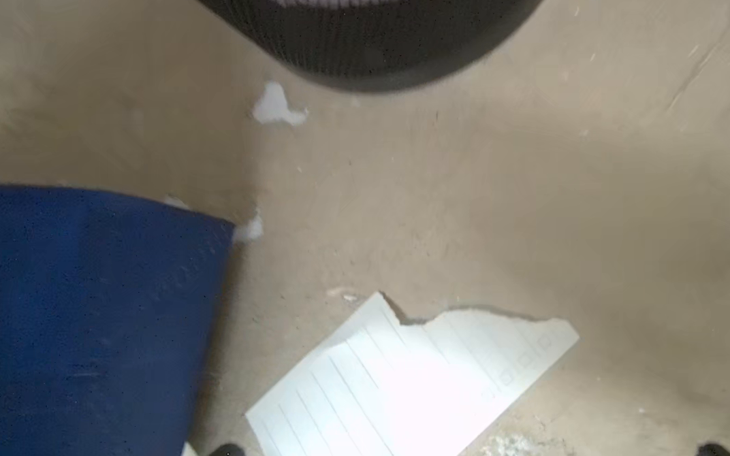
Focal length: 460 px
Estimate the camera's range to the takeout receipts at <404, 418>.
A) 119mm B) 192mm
B
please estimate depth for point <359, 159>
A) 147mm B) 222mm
B
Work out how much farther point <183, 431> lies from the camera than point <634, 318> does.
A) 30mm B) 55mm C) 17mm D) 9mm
B
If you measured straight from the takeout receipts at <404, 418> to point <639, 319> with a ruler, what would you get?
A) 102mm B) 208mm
A
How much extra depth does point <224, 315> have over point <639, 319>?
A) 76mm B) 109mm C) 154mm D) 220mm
A
